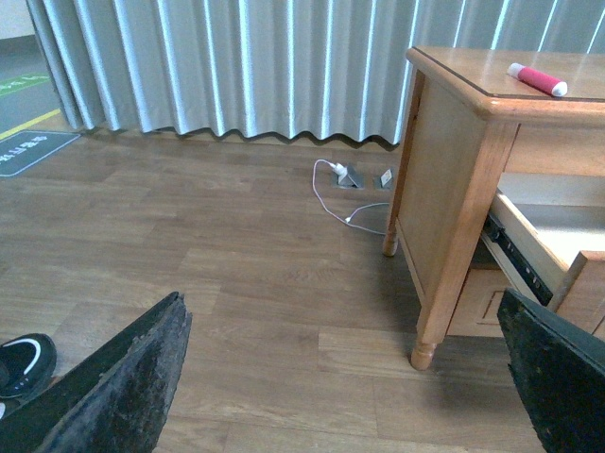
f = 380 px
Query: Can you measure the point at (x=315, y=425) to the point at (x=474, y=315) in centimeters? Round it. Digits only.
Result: 32
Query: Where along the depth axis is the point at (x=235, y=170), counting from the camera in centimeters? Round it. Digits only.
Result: 147
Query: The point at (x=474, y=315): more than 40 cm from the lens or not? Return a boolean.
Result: true
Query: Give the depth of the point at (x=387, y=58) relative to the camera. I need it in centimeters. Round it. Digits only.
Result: 156
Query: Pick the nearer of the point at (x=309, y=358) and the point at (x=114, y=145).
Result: point at (x=309, y=358)
